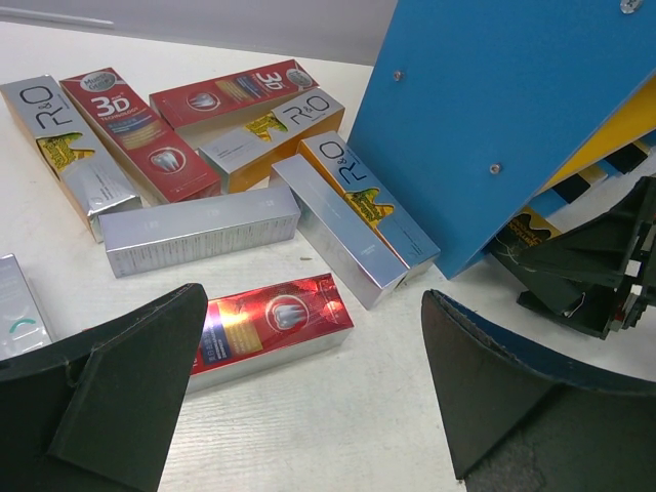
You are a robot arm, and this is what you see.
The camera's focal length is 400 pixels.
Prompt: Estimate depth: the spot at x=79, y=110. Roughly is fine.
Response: ~40 centimetres

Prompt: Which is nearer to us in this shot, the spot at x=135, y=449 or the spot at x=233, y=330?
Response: the spot at x=135, y=449

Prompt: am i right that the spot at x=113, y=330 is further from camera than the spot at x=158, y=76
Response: no

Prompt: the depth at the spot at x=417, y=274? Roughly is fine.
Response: ~41 centimetres

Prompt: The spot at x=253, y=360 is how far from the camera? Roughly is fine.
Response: ~30 centimetres

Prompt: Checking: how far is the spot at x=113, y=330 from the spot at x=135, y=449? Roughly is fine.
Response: ~3 centimetres

